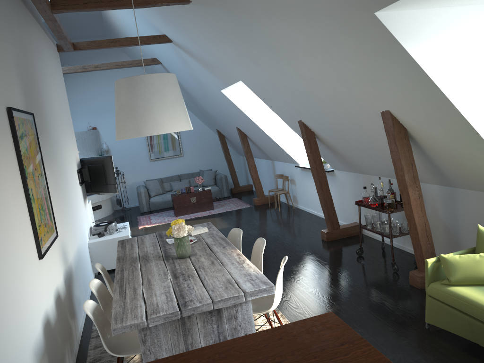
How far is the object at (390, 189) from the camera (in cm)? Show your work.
Opposite edges: (390, 179), (390, 198)
True span: about 22.7 cm
Span in the image = 198 - 179 = 19 px
Focal length: about 420 px
Distance = focal length * true span / span in the image = 420 * 22.7 / 19 = 501.8 cm
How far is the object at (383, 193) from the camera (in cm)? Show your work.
Opposite edges: (380, 181), (383, 206)
True span: about 30.2 cm
Span in the image = sqrt((383 - 380)^2 + (206 - 181)^2) = 25 px
Distance = focal length * true span / span in the image = 420 * 30.2 / 25 = 507.4 cm
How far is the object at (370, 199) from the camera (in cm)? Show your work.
Opposite edges: (361, 200), (379, 201)
True span: about 22.0 cm
Span in the image = sqrt((379 - 361)^2 + (201 - 200)^2) = 18 px
Distance = focal length * true span / span in the image = 420 * 22.0 / 18 = 513.3 cm
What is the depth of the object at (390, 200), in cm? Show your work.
Opposite edges: (388, 192), (390, 210)
True span: about 21.3 cm
Span in the image = sqrt((390 - 388)^2 + (210 - 192)^2) = 18 px
Distance = focal length * true span / span in the image = 420 * 21.3 / 18 = 497.0 cm
